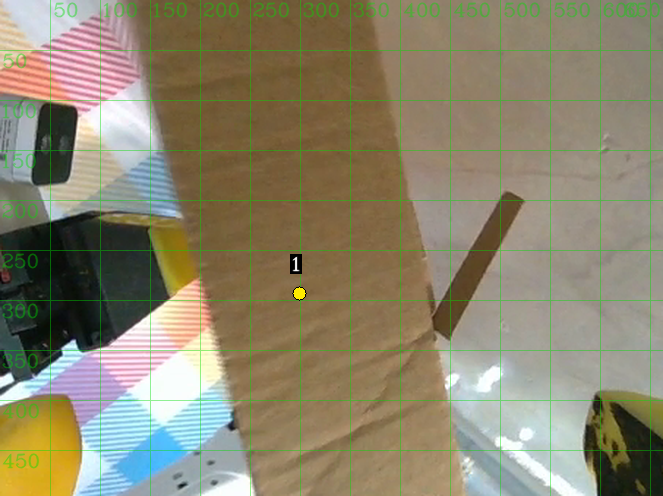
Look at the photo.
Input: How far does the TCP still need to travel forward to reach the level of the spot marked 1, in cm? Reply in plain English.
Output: Along the tool axis, the spot marked 1 sits beyond the tool tip by 1.4 cm.
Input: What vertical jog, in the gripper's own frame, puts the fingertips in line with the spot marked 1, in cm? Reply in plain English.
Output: In the gripper frame, the vertical correction needed to align with the spot marked 1 is 1.6 cm up.
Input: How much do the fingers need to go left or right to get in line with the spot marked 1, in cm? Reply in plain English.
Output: The off-center distance of the spot marked 1 from the gripper centerline is 0.5 cm left.
